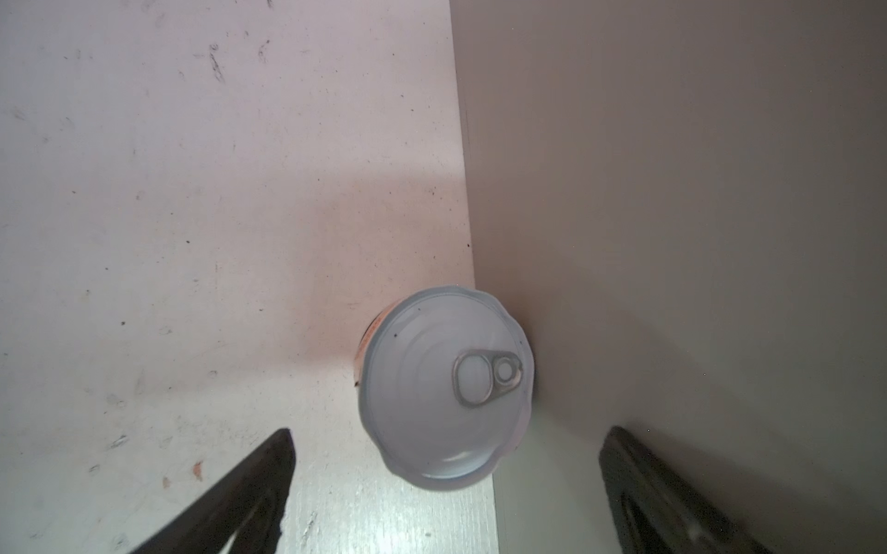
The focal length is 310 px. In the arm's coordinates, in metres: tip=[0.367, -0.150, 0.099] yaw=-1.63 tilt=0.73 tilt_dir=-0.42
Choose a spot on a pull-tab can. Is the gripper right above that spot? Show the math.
Pull-tab can: pixel (445, 368)
Where the gripper would land: (421, 427)
Gap right in the image: about 0.010 m
Gap up in the image: about 0.021 m
Image right, in the arm's axes = (cos(yaw), sin(yaw)) = (cos(-1.63), sin(-1.63)) = (-0.059, -0.998)
Image up, in the arm's axes = (-sin(yaw), cos(yaw)) = (0.998, -0.059)
Move = gap right * image right + gap up * image up = 0.010 * (-0.059, -0.998) + 0.021 * (0.998, -0.059) = (0.020, -0.011) m
New position = tip + move = (0.367, -0.150) + (0.020, -0.011) = (0.387, -0.161) m
Length of the move = sqrt(0.020^2 + (-0.011)^2) = 0.023 m
Lined up (within 0.02 m)? 0.023 >= 0.02, so no
